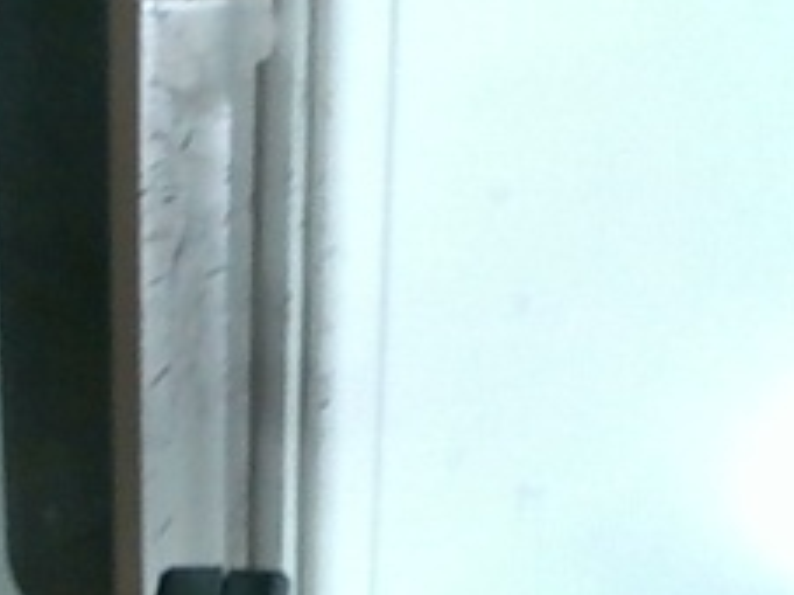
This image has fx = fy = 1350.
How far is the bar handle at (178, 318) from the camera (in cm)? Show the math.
True size ≈ 2.5 cm
Edges: (113, 318), (250, 318)
Apparent size = 250 - 113 = 137 px
Depth = focal length · true size / apparent size = 1350 · 2.5 / 137 = 24.6 cm
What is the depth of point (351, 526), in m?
0.253
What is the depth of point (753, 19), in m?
0.303
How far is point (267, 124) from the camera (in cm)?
23.6
